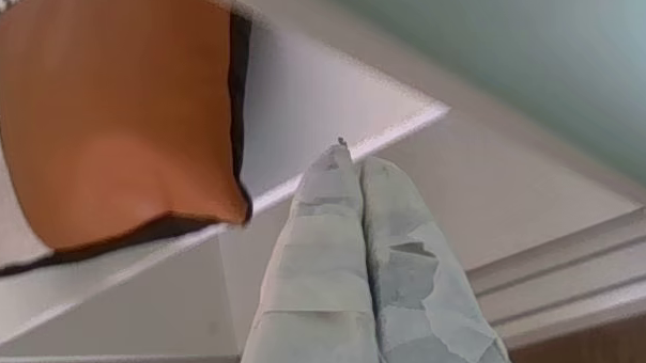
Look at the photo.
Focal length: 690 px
Q: Where along the depth axis is point (593, 262), counting from the camera?
A: roughly 83.3 cm
Q: Does point (9, 59) appear closer to the camera than point (164, 272) in this picture?
A: yes
Q: Say the depth of point (189, 186).
A: roughly 43.3 cm
Q: Point (260, 59) and point (631, 84): which one is nearer to the camera?
A: point (631, 84)
Q: So how far away from us is point (0, 63) in this picture?
A: roughly 52.0 cm
